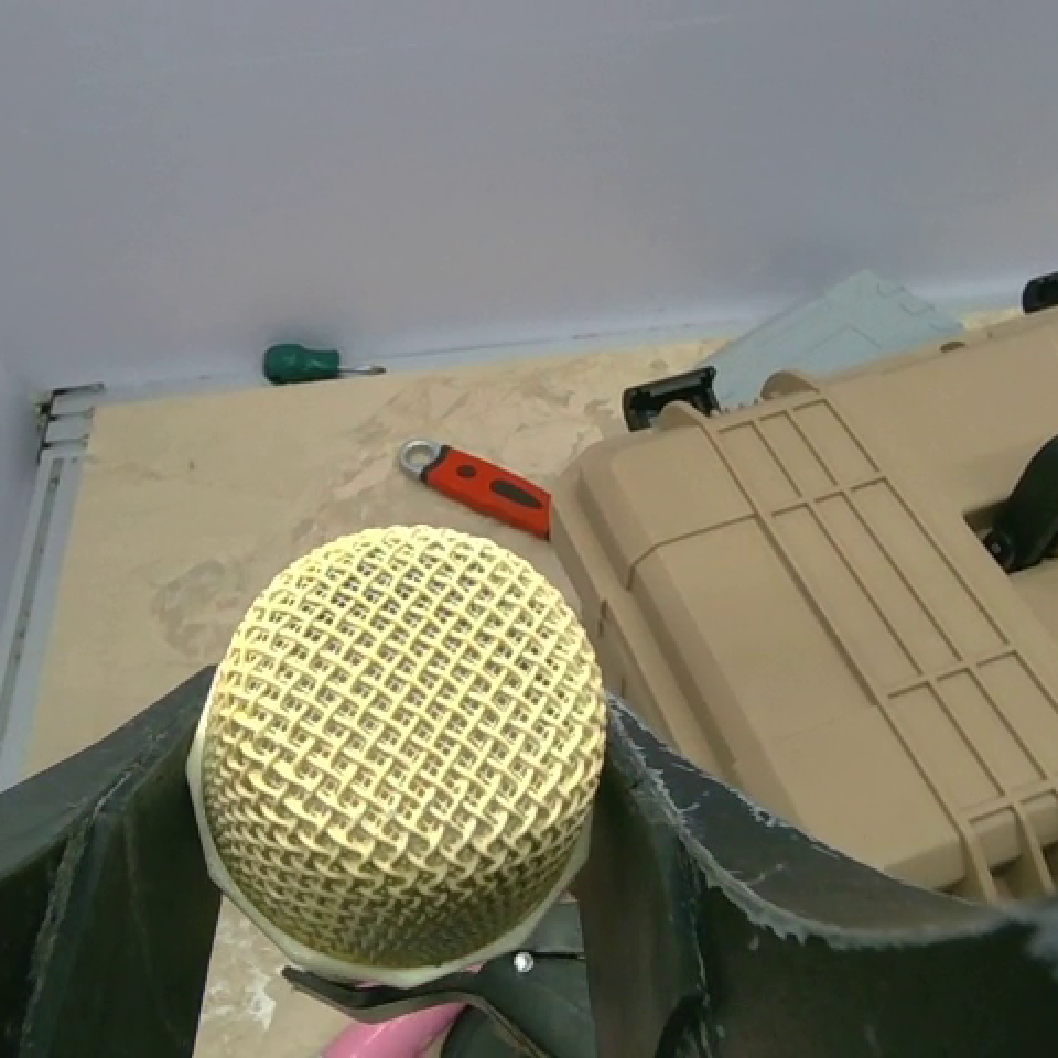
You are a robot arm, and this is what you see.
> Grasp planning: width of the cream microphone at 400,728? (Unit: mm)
48 mm
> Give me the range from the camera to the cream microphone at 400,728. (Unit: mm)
109 mm
